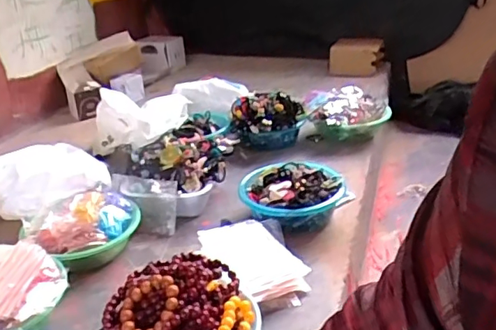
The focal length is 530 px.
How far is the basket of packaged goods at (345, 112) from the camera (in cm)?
151.9
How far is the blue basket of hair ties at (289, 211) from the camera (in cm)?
113.8
